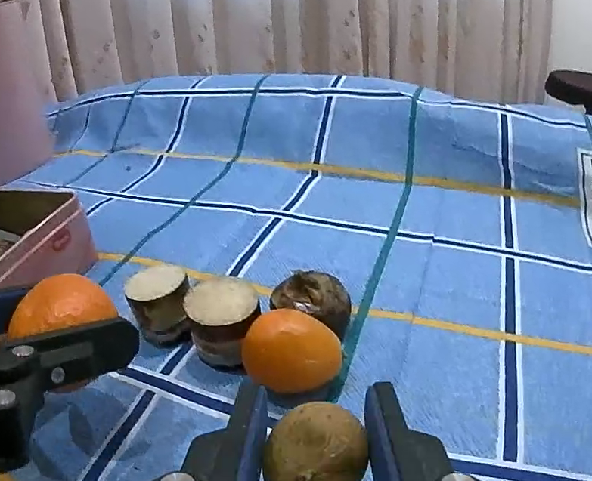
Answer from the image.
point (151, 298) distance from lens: 20.8 cm.
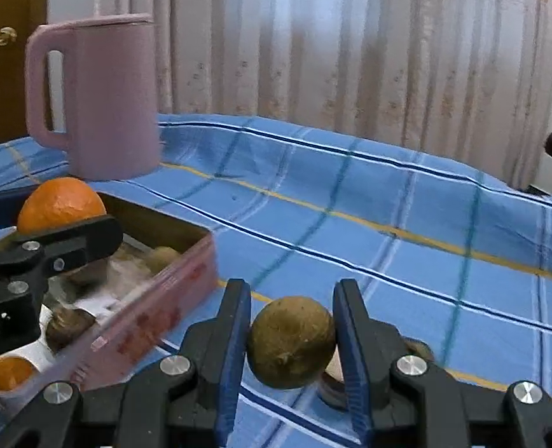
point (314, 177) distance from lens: 44.8 cm.
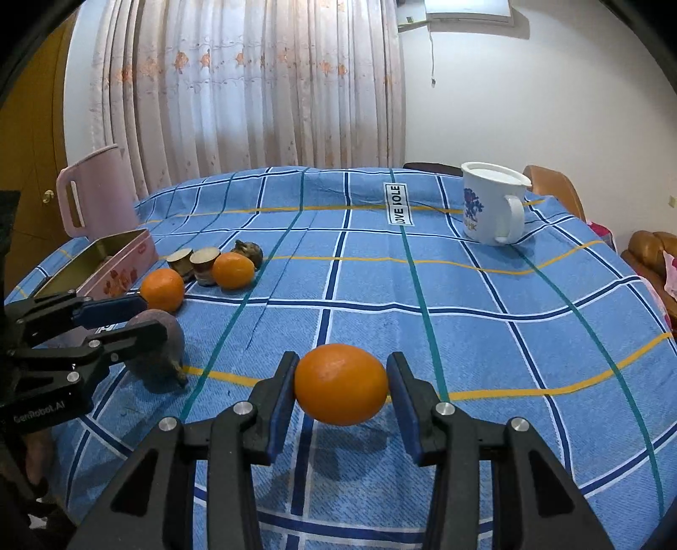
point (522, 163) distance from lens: 166.6 cm.
